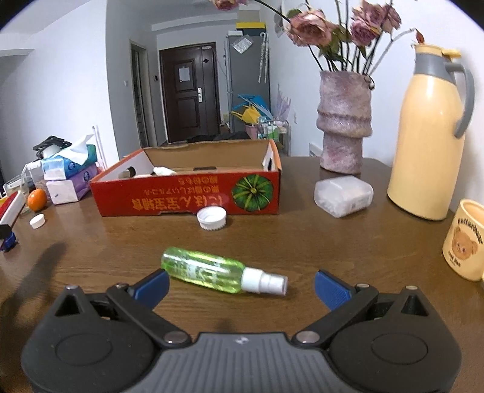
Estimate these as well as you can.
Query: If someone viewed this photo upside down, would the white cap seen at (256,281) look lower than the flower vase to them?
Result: No.
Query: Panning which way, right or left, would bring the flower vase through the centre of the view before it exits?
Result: Right.
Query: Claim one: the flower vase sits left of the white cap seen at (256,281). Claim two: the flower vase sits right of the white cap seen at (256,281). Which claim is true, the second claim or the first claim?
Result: The second claim.
